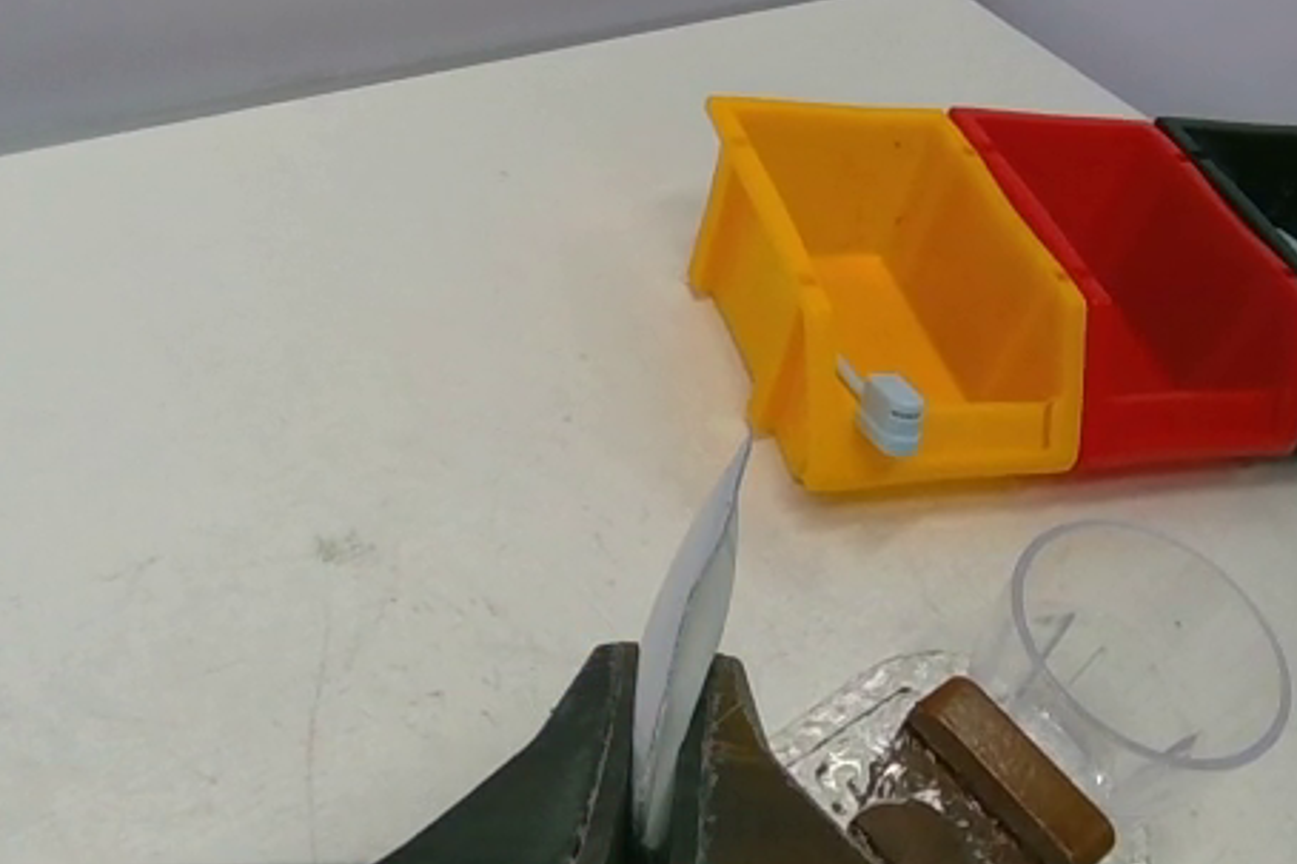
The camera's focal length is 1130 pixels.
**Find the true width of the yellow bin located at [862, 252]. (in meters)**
~0.171 m.

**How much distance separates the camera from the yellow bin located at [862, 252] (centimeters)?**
~55.9 cm.

